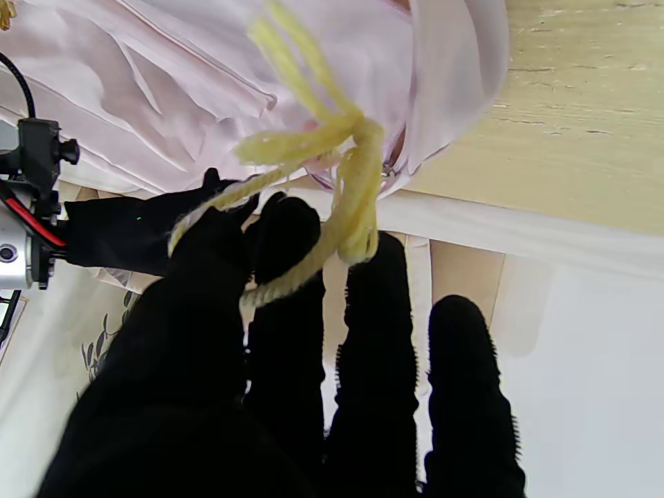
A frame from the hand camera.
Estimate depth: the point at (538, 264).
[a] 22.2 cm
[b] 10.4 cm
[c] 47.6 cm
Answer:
c
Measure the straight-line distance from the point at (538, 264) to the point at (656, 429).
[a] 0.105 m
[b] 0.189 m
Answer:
b
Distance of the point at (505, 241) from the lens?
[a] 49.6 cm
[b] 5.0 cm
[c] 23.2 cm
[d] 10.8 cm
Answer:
a
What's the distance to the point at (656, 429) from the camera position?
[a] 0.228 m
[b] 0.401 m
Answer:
b
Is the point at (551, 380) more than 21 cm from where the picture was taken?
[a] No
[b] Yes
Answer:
b
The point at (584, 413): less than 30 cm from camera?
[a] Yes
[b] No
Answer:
b
